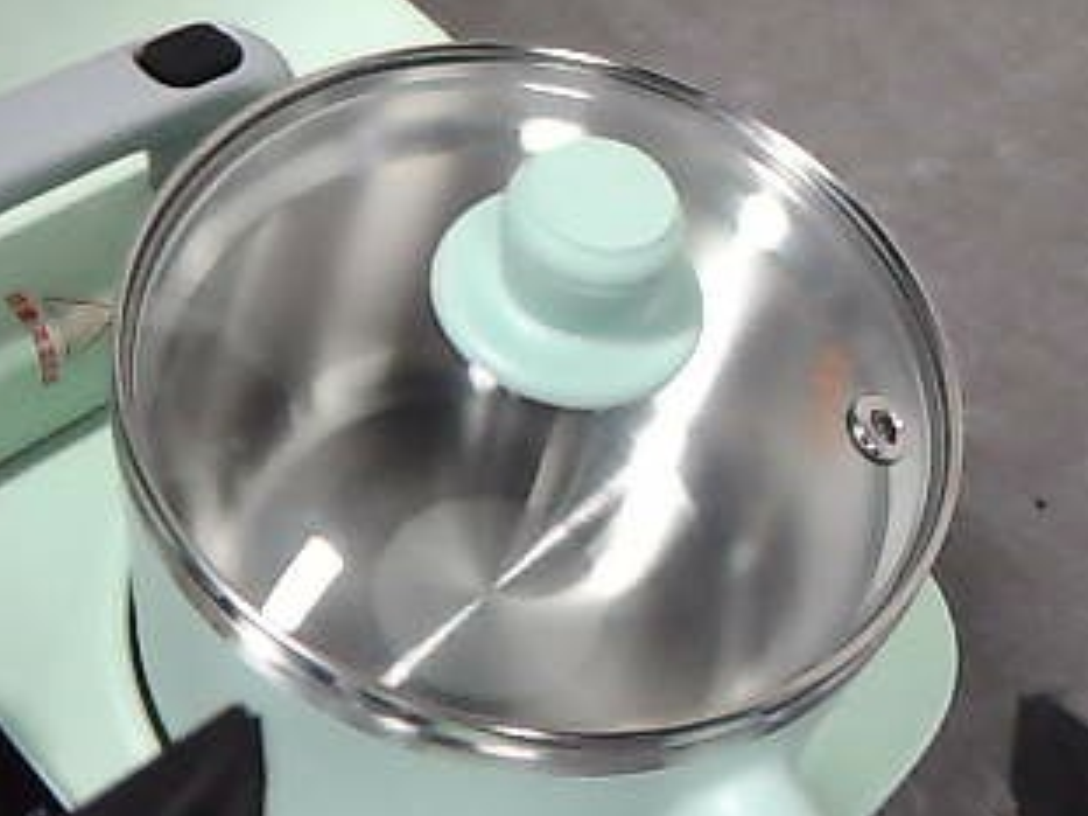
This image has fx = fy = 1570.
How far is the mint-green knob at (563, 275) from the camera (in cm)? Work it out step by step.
Physical size ≈ 4.3 cm
Endpoints: (526, 164), (607, 406)
Apparent size = √((607 - 526)² + (406 - 164)²) = 255 px
Depth = focal length · physical size / apparent size = 1570 · 4.3 / 255 = 26.5 cm
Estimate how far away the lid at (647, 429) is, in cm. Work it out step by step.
Physical size ≈ 15.4 cm
Endpoints: (123, 311), (949, 498)
Apparent size = √((949 - 123)² + (498 - 311)²) = 847 px
Depth = focal length · physical size / apparent size = 1570 · 15.4 / 847 = 28.5 cm
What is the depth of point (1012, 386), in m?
0.512
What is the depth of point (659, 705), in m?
0.270
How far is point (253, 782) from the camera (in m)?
0.120
